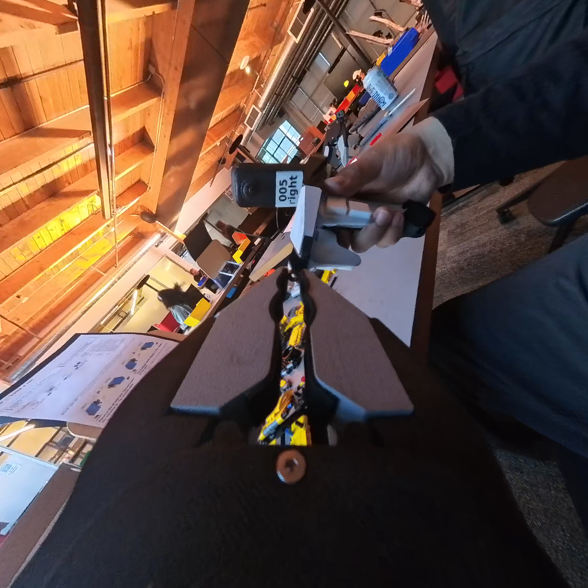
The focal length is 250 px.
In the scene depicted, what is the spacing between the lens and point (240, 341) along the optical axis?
0.084 meters

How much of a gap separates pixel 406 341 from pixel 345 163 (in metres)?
0.648

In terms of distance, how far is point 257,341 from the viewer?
3.32 inches

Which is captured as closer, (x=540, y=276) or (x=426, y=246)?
(x=540, y=276)

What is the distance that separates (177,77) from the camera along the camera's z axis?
3788mm

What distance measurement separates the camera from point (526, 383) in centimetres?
28.0

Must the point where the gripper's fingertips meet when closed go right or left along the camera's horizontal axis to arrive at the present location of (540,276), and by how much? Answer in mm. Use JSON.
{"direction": "right", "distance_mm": 288}

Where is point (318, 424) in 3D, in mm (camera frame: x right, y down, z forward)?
(28, 146, 276)

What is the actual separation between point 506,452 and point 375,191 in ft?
2.692

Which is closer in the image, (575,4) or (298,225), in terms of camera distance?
(298,225)

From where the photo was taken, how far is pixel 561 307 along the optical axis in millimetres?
255

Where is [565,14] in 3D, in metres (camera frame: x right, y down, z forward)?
(0.547, -0.563, 0.497)

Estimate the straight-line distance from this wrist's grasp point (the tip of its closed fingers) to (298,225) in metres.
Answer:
0.039

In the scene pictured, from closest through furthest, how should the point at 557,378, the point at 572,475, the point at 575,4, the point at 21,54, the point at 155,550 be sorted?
the point at 155,550 → the point at 557,378 → the point at 572,475 → the point at 575,4 → the point at 21,54

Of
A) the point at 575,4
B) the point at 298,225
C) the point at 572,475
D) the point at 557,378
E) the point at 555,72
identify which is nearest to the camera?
the point at 298,225

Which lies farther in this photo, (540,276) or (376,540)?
(540,276)

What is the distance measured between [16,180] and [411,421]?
4.947 m

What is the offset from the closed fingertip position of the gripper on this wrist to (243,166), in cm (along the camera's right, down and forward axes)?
(-5.2, -11.7, 10.3)

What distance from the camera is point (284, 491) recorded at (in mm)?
47

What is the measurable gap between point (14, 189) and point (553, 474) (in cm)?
532.2

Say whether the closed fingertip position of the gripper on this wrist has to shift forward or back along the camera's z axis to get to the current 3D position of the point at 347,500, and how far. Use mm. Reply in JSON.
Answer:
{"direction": "back", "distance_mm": 107}

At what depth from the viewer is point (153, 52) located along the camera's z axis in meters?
3.640

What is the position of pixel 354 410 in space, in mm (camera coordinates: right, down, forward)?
(16, 30, 64)

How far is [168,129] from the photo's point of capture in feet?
14.902

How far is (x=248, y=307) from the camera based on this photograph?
0.331ft

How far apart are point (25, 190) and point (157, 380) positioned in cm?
512.5

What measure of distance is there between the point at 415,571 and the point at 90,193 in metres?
5.706
